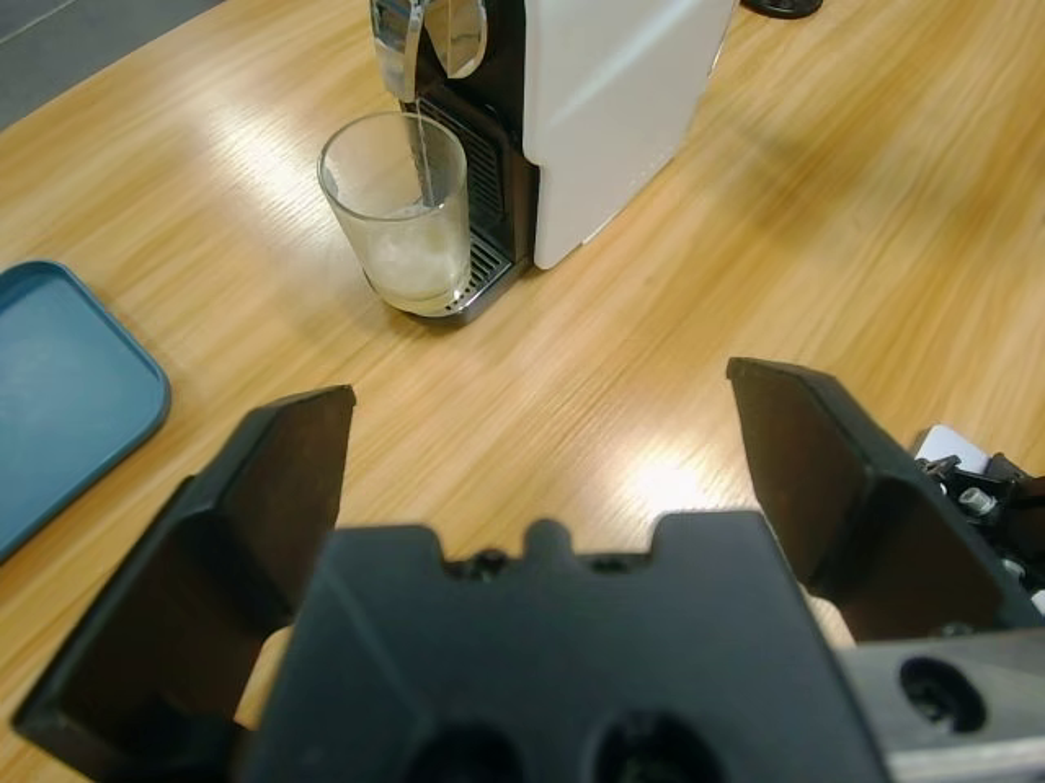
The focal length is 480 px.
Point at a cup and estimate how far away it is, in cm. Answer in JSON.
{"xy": [394, 167], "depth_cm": 28.5}
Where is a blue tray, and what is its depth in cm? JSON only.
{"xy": [85, 395], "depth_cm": 29.9}
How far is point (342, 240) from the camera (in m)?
0.354
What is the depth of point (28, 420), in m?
0.291
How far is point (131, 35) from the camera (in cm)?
149.9
